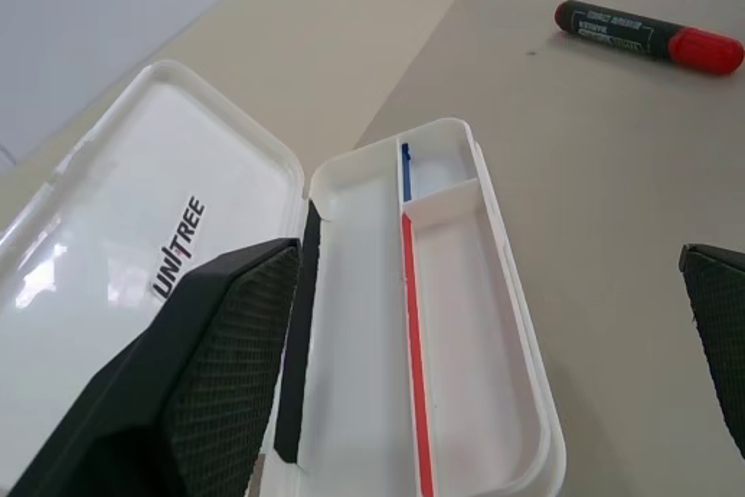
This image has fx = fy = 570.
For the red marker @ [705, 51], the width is 0.7 in.
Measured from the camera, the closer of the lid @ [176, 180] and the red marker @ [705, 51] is the lid.
